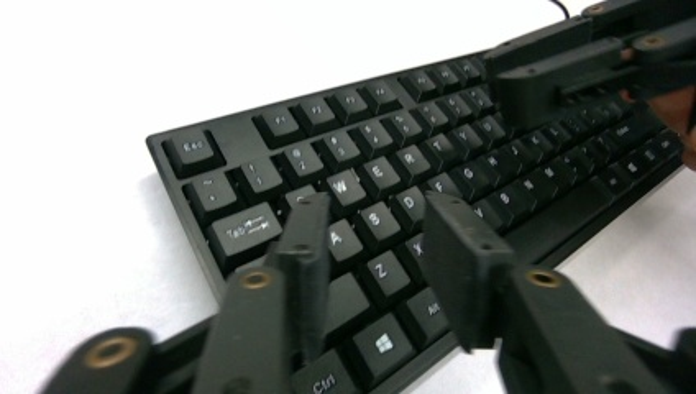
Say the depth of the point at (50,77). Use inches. 6.5in
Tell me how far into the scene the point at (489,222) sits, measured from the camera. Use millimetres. 158mm
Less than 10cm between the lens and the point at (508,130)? no
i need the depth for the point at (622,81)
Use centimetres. 12.5cm
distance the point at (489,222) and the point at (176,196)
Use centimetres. 13.0cm
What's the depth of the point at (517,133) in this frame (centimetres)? 19.7cm
